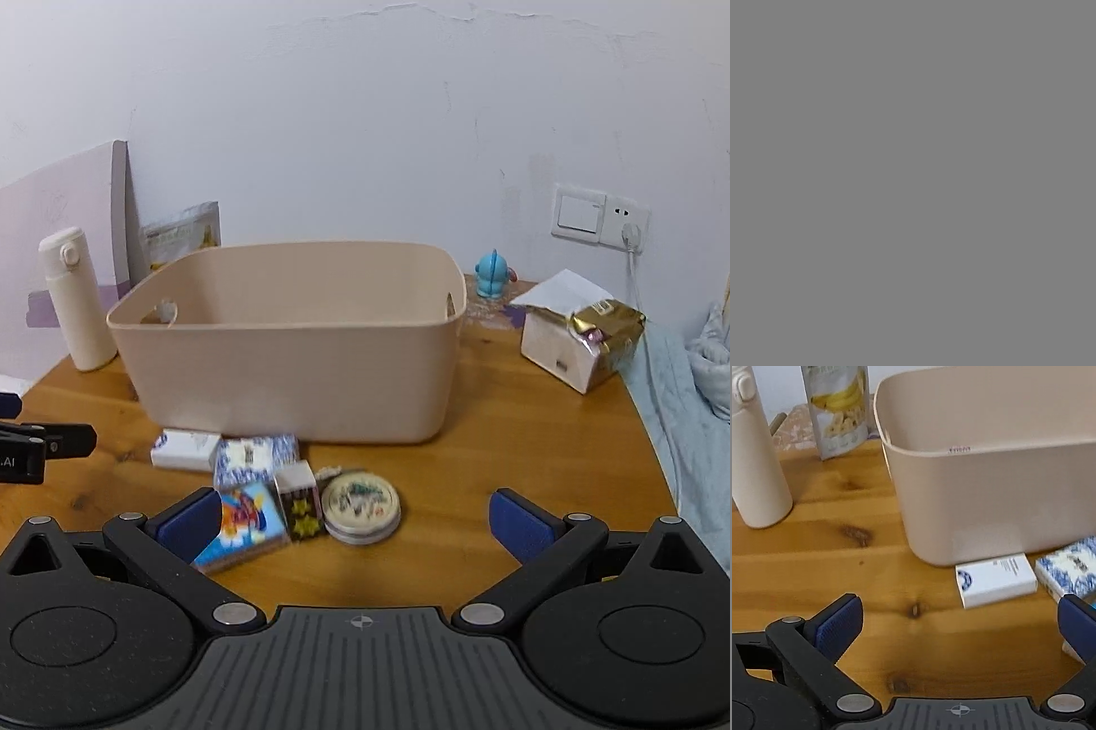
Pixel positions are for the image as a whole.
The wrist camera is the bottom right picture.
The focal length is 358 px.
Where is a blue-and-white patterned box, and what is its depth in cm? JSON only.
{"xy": [1079, 567], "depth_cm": 27.1}
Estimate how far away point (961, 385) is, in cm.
39.1
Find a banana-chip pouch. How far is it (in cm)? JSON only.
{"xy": [837, 406], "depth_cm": 43.4}
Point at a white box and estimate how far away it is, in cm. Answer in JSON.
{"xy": [994, 580], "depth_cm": 27.4}
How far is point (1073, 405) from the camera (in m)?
0.434
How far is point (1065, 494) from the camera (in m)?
0.260
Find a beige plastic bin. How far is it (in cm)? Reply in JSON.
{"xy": [1038, 469], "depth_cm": 23.8}
